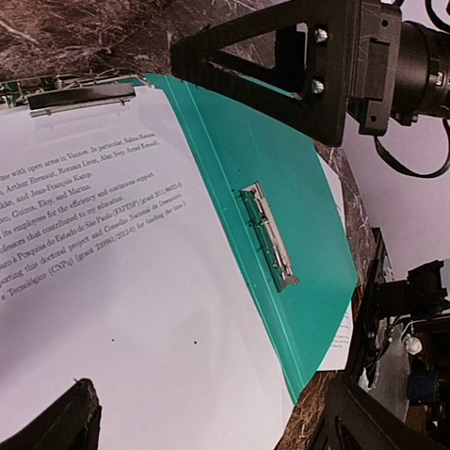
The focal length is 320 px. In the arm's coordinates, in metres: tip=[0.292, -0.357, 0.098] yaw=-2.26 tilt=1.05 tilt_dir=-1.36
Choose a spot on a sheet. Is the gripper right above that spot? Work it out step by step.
Sheet: at (102, 281)
Where the gripper would land: (92, 370)
Gap right in the image ~ 0.003 m
Gap up in the image ~ 0.047 m
Image right, in the arm's axes = (cos(yaw), sin(yaw)) = (cos(-2.26), sin(-2.26)) = (-0.636, -0.772)
Image up, in the arm's axes = (-sin(yaw), cos(yaw)) = (0.772, -0.636)
Move = gap right * image right + gap up * image up = 0.003 * (-0.636, -0.772) + 0.047 * (0.772, -0.636) = (0.034, -0.032) m
Goal = tip + move = (0.292, -0.357) + (0.034, -0.032) = (0.326, -0.389) m
Length of the move = sqrt(0.034**2 + (-0.032)**2) = 0.047 m
Lined up (within 0.02 m)? 0.047 >= 0.02, so no
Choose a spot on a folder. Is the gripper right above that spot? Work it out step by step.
Folder: at (289, 225)
Where the gripper would land: (92, 370)
Gap right in the image ~ 0.202 m
Gap up in the image ~ 0.125 m
Image right, in the arm's axes = (cos(yaw), sin(yaw)) = (cos(-2.26), sin(-2.26)) = (-0.636, -0.772)
Image up, in the arm's axes = (-sin(yaw), cos(yaw)) = (0.772, -0.636)
Move = gap right * image right + gap up * image up = 0.202 * (-0.636, -0.772) + 0.125 * (0.772, -0.636) = (-0.032, -0.235) m
Goal = tip + move = (0.292, -0.357) + (-0.032, -0.235) = (0.260, -0.592) m
Length of the move = sqrt((-0.032)**2 + (-0.235)**2) = 0.237 m
Lined up (within 0.02 m)? 0.237 >= 0.02, so no
